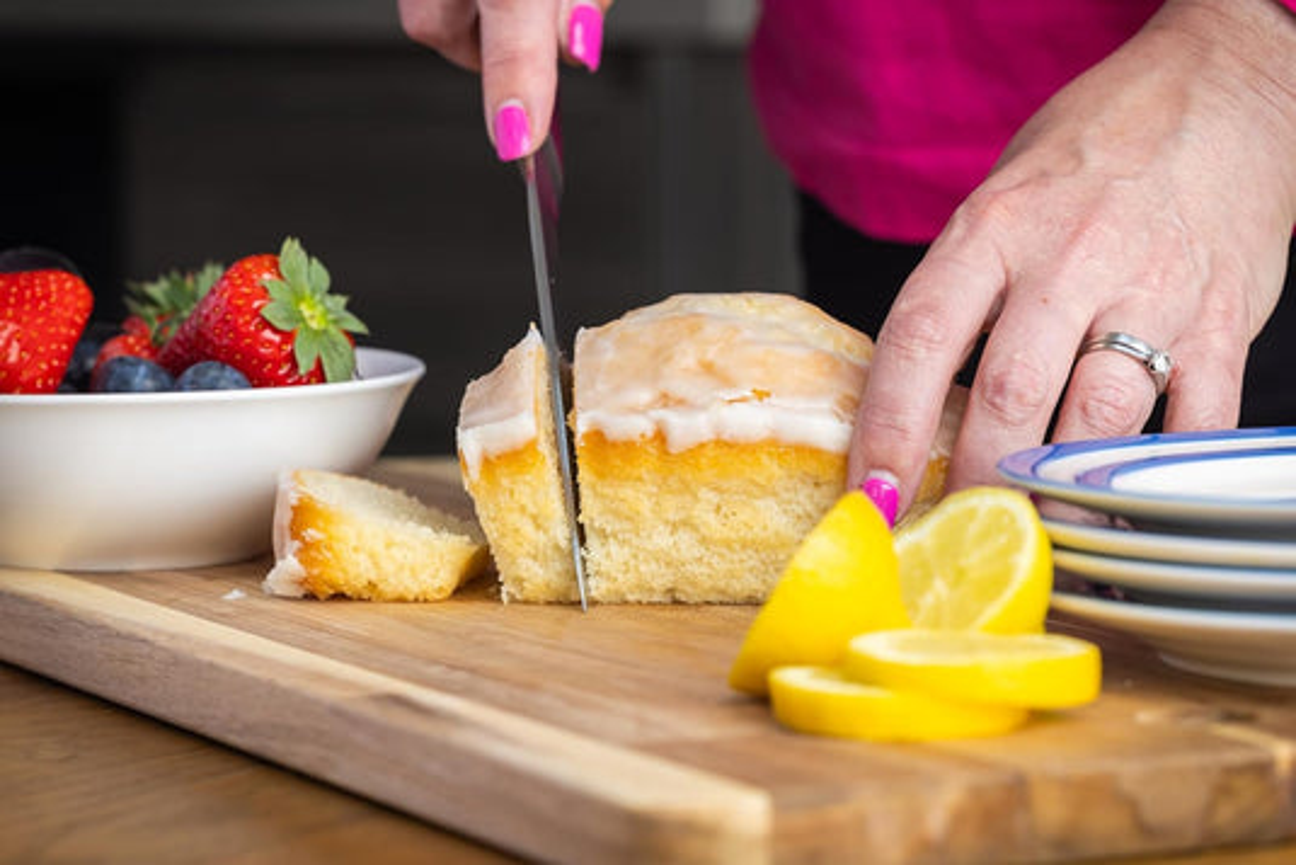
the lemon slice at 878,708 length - 4.8 centimetres
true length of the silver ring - 2.0 centimetres
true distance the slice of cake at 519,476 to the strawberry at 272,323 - 9.4 centimetres
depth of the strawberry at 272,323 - 75.5 centimetres
